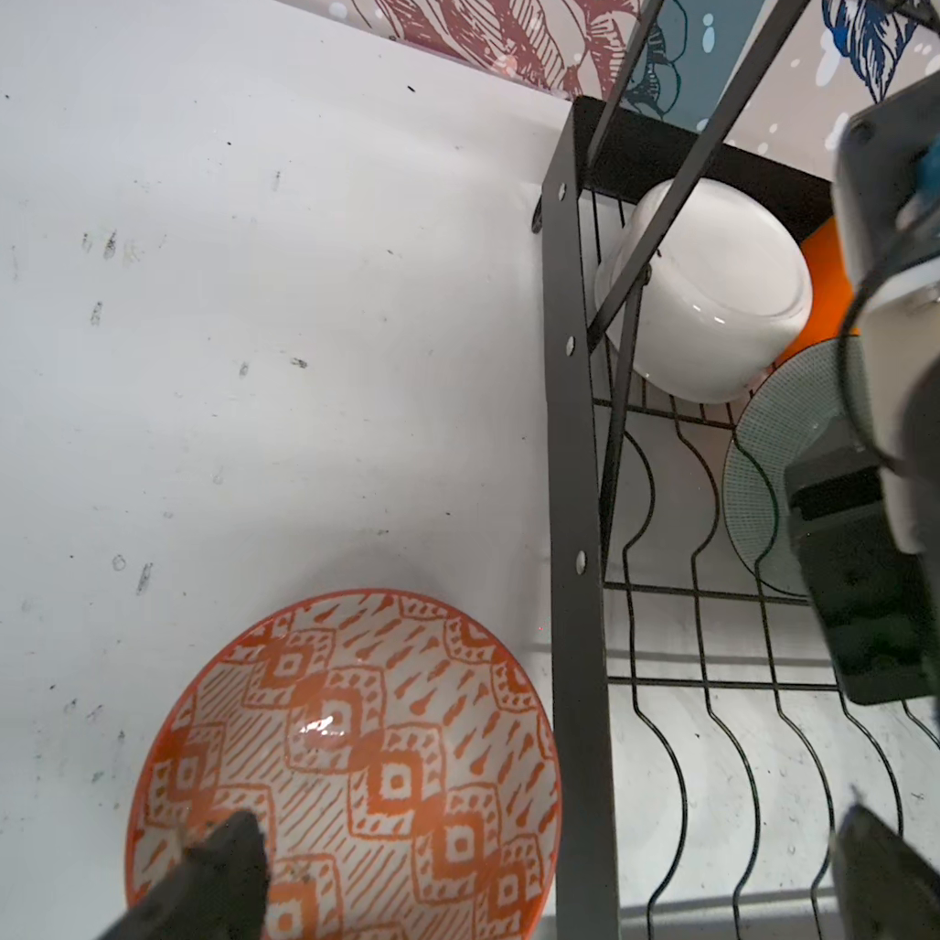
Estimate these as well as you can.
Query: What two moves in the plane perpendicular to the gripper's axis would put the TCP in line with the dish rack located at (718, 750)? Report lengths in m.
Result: 0.079 m to the right and 0.135 m down
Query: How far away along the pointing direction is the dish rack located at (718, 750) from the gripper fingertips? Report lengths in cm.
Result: about 13.4 cm
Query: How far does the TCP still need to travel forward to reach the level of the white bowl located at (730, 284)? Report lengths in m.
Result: about 0.243 m
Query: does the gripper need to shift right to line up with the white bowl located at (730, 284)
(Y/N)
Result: Y
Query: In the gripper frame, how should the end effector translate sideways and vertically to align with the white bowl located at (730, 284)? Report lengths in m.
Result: 0.092 m to the right and 0.034 m up
